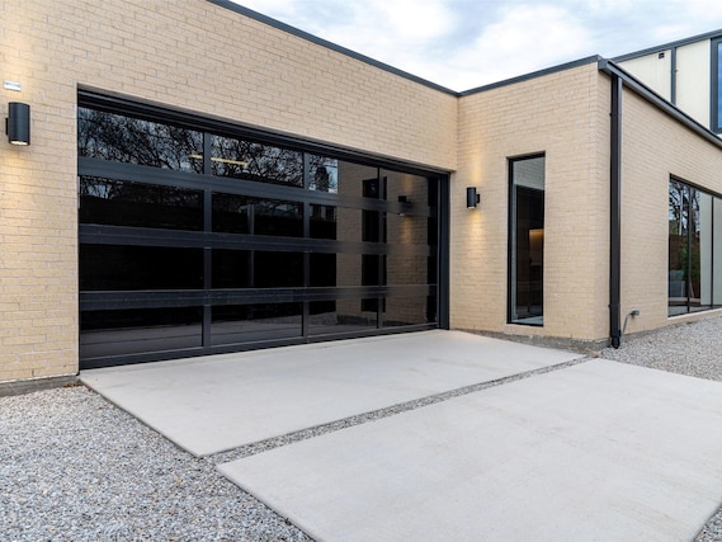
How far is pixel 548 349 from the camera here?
673cm

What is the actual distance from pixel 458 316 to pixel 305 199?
3.42 m

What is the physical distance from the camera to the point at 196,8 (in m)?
5.28

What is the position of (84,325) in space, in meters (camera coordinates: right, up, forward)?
(-2.75, -0.54, 4.76)

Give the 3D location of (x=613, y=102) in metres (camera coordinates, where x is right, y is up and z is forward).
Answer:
(3.65, 2.44, 6.80)

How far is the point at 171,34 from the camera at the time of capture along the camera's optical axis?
201 inches

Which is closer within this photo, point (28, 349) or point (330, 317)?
point (28, 349)

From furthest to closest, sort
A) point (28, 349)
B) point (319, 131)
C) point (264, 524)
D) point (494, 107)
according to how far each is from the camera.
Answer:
point (494, 107) > point (319, 131) > point (28, 349) > point (264, 524)

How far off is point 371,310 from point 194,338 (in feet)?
9.17

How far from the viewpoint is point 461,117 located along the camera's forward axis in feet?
27.0

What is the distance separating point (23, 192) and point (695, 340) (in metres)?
9.14

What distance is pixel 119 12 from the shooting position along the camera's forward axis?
4761 millimetres

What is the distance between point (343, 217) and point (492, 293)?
2.73m

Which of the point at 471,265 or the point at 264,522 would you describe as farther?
the point at 471,265

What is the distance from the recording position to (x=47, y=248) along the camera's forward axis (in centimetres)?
432

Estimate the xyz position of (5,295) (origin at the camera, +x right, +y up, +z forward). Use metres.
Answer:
(-3.03, -0.21, 4.09)

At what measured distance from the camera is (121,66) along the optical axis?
4776 millimetres

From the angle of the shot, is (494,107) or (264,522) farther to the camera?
(494,107)

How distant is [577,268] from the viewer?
6638 mm

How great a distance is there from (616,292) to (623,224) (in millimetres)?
1153

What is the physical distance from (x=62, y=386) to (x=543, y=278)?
6166 mm

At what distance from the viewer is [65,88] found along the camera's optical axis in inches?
175

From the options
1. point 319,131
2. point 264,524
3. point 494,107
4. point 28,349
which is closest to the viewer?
point 264,524
